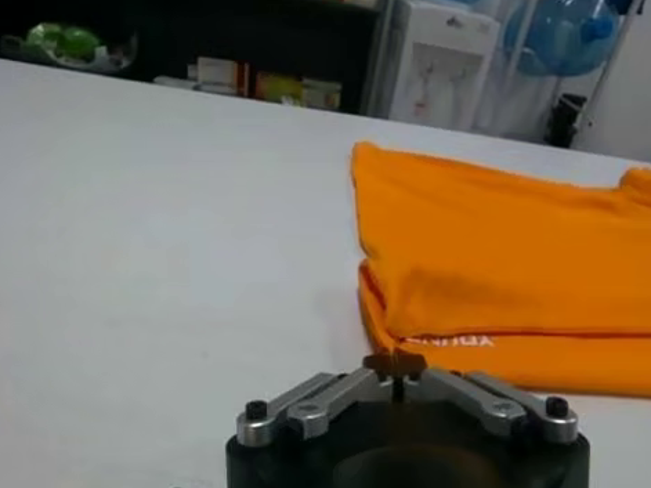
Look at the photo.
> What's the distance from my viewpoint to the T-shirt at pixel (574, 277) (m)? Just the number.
0.317
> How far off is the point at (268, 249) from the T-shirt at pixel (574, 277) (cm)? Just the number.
22.1
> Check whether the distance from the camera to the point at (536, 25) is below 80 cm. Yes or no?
no
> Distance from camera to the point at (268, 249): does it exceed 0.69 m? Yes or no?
no
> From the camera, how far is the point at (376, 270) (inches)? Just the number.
11.2
